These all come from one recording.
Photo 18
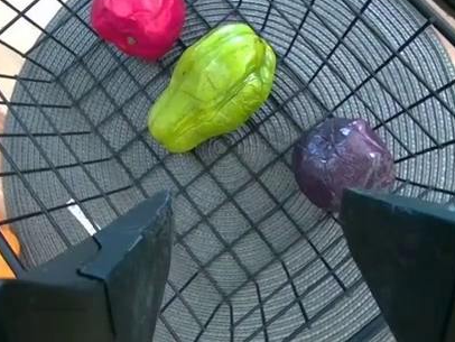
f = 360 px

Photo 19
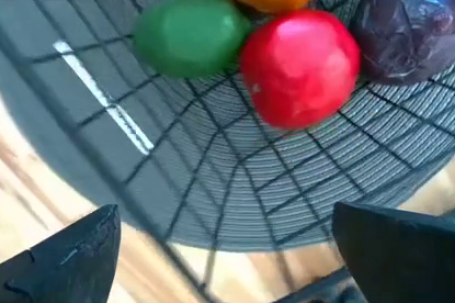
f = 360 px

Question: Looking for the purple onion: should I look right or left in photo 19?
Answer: right

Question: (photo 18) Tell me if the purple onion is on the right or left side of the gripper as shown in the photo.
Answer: right

